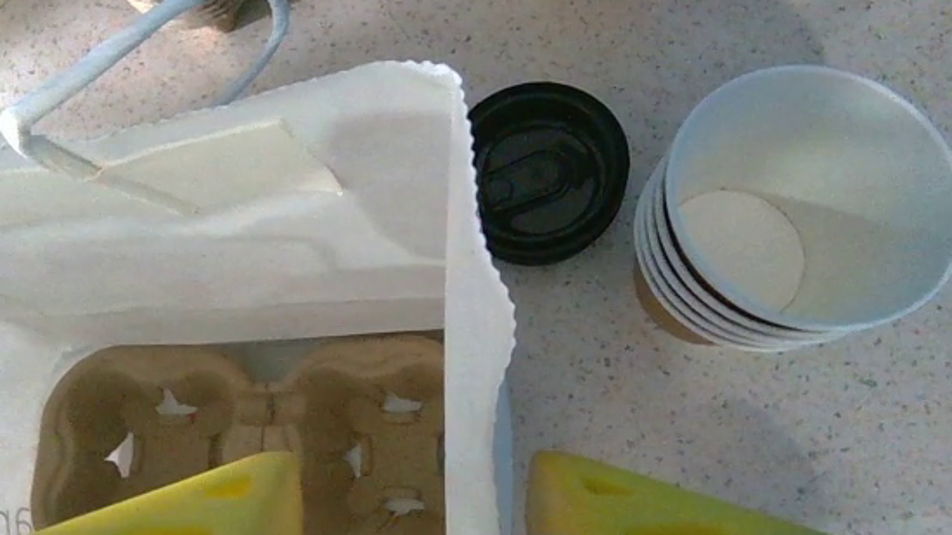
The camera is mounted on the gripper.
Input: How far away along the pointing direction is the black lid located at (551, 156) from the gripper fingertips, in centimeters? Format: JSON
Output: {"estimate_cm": 26.2}
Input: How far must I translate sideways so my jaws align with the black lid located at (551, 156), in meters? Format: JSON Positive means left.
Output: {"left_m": -0.074}
